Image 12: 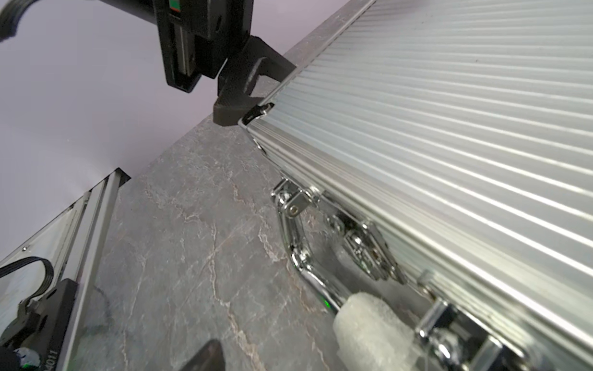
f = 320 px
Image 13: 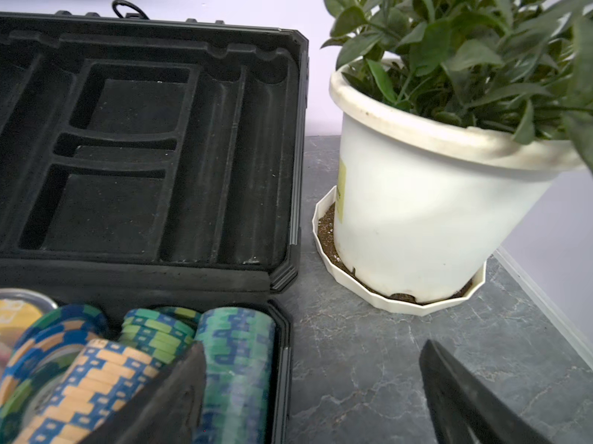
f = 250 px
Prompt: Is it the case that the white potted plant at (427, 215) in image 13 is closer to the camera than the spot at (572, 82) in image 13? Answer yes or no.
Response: No

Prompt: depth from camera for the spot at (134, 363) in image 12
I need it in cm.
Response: 21.6

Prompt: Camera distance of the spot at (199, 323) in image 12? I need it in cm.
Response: 20.2

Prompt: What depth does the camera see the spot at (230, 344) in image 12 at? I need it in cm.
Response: 17.7

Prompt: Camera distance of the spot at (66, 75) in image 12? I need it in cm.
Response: 46.3

